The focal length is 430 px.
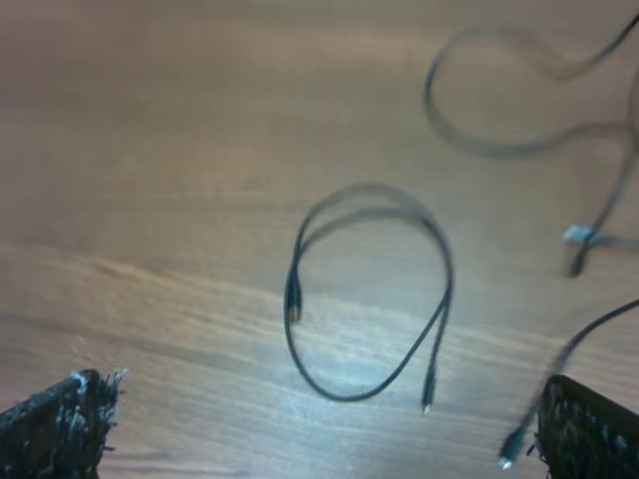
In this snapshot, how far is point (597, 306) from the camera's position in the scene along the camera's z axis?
40.3 centimetres

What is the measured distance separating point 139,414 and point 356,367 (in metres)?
0.21

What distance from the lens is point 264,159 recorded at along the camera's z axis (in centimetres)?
50.2

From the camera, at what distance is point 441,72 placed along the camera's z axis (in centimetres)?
52.7

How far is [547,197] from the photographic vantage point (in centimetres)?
45.1

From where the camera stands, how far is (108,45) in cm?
59.9

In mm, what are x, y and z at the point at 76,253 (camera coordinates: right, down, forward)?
(-265, 15, 478)

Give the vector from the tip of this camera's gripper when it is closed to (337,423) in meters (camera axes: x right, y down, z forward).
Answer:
(0.014, 0.131, 0.292)

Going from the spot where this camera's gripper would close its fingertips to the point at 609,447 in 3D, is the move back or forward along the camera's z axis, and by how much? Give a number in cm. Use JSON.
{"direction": "back", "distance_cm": 2.3}

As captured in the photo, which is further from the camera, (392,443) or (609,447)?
(392,443)

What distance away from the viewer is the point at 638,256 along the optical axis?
16.43 inches

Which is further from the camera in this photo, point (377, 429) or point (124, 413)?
point (124, 413)

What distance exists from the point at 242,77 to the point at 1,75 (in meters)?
0.34

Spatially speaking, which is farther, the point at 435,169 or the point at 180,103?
the point at 180,103

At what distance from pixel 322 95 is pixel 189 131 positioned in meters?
0.17

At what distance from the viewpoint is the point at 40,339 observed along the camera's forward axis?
444 mm

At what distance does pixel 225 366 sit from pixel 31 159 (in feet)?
1.19

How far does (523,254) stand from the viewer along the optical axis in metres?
0.43

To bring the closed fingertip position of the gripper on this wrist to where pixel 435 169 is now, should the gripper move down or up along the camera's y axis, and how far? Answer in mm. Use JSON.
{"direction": "up", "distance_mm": 112}

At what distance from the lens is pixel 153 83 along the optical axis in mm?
564

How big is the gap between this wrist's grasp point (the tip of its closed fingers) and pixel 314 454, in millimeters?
323

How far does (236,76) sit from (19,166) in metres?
0.29

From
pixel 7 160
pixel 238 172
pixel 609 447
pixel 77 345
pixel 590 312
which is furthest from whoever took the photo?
pixel 7 160

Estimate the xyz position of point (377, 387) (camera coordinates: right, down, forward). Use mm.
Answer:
(53, 136, 395)

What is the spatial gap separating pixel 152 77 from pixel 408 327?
452 mm

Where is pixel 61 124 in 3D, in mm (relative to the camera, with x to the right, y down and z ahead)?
(-325, -146, 551)

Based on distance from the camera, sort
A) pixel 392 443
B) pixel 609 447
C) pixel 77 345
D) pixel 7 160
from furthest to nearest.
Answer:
pixel 7 160
pixel 77 345
pixel 392 443
pixel 609 447
